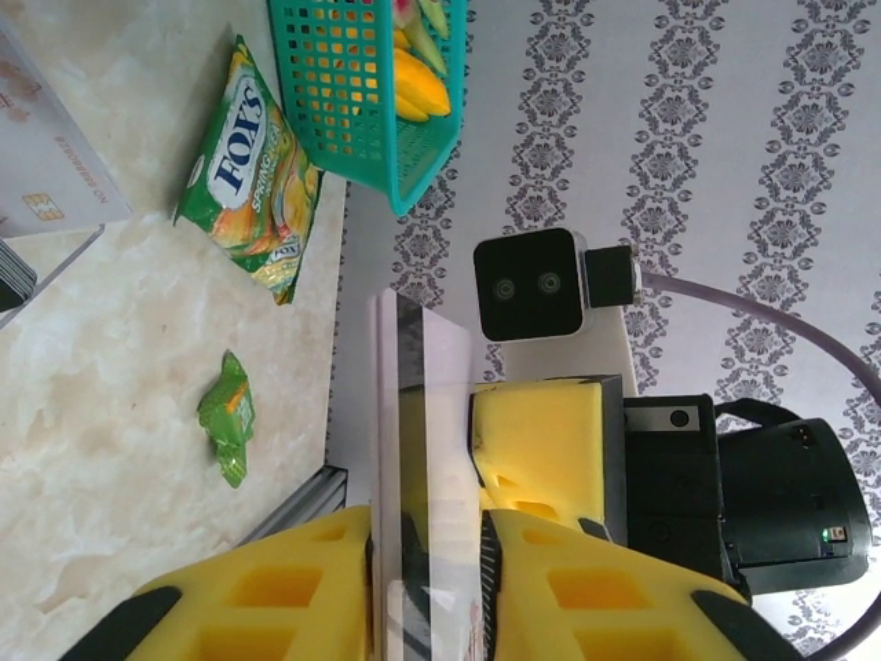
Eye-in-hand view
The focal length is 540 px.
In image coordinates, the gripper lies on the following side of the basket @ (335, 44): right.
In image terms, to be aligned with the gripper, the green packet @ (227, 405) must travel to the right.
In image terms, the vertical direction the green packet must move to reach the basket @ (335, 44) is up.
